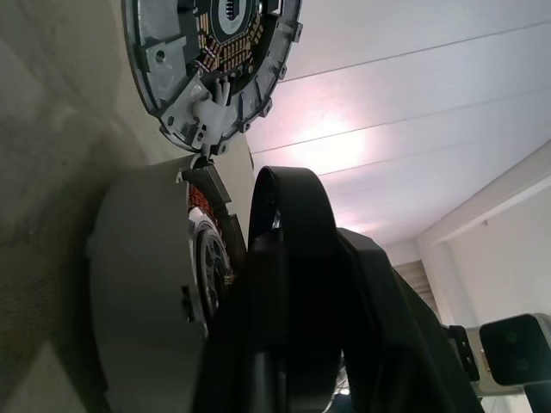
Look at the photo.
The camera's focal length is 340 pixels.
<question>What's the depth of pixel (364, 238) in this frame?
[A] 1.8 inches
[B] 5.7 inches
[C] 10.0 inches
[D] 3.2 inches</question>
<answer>[D] 3.2 inches</answer>
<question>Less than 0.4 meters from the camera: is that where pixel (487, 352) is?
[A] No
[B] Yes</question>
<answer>[B] Yes</answer>
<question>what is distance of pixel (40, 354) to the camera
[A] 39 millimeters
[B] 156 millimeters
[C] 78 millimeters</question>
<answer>[C] 78 millimeters</answer>
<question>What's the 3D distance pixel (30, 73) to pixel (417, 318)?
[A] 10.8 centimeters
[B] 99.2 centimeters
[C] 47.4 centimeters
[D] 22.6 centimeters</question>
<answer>[A] 10.8 centimeters</answer>
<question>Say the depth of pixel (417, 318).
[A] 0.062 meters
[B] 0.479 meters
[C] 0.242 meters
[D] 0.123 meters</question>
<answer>[A] 0.062 meters</answer>
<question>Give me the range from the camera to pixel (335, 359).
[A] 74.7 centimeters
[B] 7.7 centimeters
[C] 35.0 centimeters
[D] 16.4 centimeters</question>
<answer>[B] 7.7 centimeters</answer>
